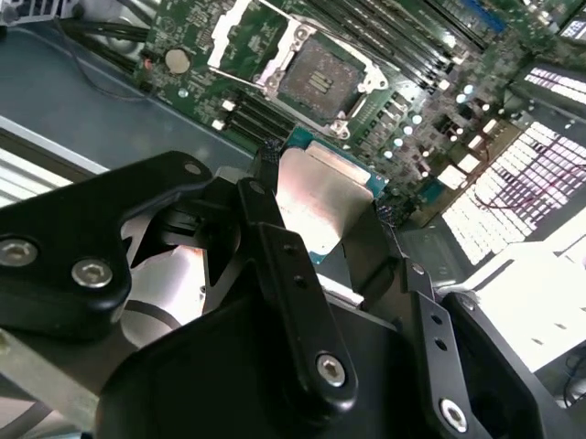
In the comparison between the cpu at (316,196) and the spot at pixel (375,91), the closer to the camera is the cpu at (316,196).
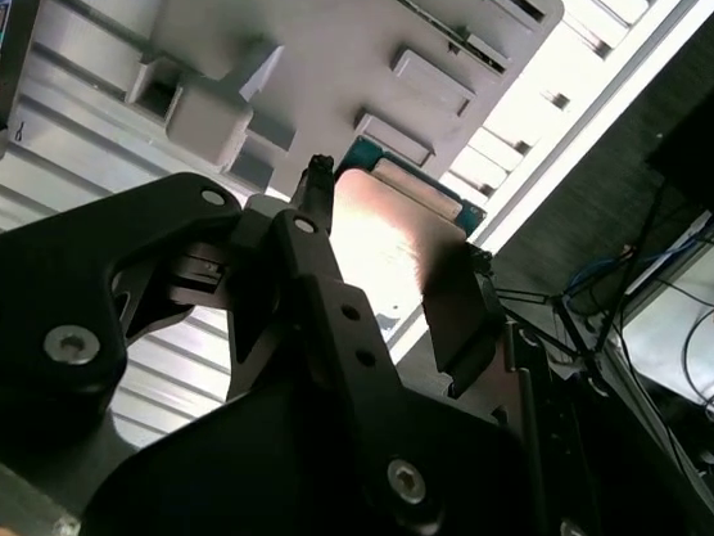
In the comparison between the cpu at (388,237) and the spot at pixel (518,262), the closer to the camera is the cpu at (388,237).
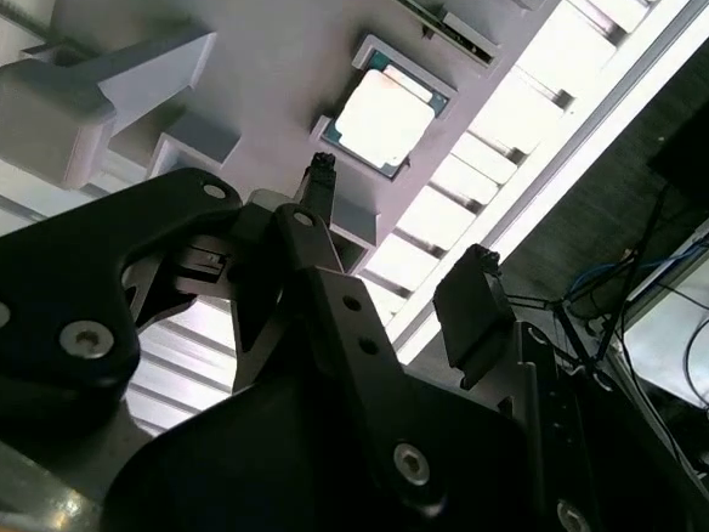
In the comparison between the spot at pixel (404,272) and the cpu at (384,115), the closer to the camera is the cpu at (384,115).
